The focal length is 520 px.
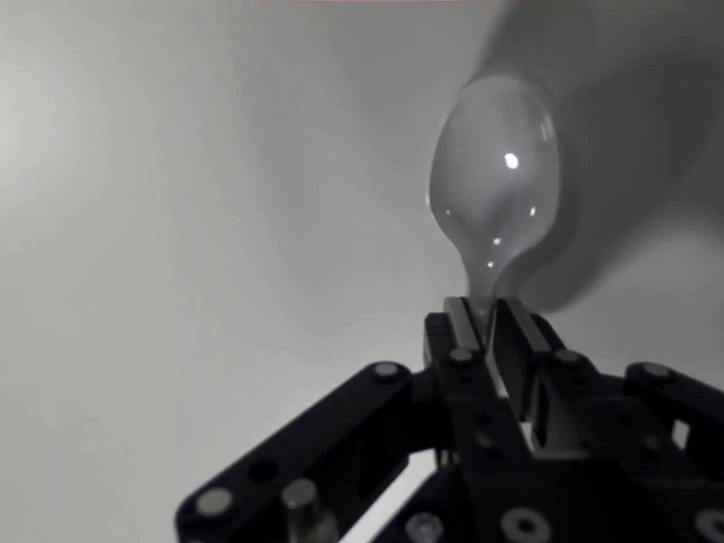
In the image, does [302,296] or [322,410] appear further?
[302,296]

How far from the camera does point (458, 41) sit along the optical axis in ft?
0.480

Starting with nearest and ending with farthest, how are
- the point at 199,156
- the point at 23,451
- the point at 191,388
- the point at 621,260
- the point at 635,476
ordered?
1. the point at 635,476
2. the point at 621,260
3. the point at 199,156
4. the point at 191,388
5. the point at 23,451

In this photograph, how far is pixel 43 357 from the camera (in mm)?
293

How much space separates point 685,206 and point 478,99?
64 mm

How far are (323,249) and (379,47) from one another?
7.2 cm

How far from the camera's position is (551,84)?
14.1 centimetres

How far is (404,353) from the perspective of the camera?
19.4 centimetres

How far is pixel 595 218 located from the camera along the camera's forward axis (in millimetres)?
149

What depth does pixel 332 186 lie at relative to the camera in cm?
18.0

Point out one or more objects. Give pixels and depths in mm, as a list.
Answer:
- table (132, 249): 232 mm
- spoon (495, 163): 156 mm

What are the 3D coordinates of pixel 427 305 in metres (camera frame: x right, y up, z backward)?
(0.023, -0.012, -0.182)

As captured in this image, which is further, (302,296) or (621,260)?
(302,296)

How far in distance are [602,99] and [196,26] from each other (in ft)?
0.439

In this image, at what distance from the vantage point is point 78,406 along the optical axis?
297 millimetres

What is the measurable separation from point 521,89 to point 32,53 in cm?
19.4

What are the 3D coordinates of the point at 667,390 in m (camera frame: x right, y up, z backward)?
(0.066, -0.026, -0.110)

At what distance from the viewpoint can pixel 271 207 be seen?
193mm
